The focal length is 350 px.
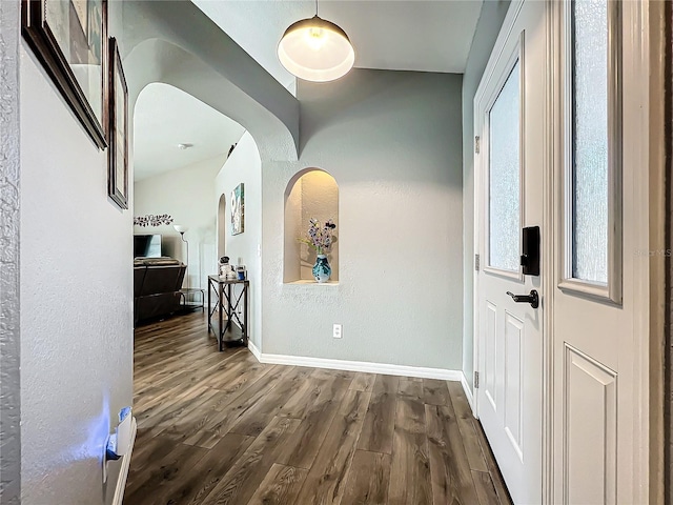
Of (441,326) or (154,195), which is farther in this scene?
(154,195)

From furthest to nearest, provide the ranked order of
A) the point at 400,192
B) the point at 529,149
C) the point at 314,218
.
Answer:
1. the point at 314,218
2. the point at 400,192
3. the point at 529,149

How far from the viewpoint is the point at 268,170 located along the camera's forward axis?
3281 mm

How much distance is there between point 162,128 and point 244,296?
9.60 ft

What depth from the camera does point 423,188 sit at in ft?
9.75

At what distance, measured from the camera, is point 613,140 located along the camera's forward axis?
0.78 m

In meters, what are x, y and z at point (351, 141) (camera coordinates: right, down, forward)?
(0.13, -0.97, 3.10)

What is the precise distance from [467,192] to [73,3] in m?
2.43

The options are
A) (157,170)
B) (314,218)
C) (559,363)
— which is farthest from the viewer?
(157,170)

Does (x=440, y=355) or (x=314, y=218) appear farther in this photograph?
(x=314, y=218)

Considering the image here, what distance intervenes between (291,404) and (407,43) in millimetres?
2686

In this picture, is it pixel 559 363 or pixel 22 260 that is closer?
pixel 22 260

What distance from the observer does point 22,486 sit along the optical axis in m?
0.59

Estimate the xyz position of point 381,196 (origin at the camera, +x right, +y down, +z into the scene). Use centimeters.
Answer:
(38, -48, 304)

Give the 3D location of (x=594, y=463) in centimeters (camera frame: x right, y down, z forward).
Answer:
(63, 51, 86)

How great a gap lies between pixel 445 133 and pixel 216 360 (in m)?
2.92

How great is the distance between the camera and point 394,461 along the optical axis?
1.74 m

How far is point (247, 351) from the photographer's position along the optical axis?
3.65 meters

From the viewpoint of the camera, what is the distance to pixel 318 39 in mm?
1838

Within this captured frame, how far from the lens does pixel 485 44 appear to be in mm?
2059

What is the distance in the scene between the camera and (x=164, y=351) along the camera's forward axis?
3693 millimetres

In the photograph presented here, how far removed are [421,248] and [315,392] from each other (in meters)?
1.42

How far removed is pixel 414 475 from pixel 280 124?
8.29 feet
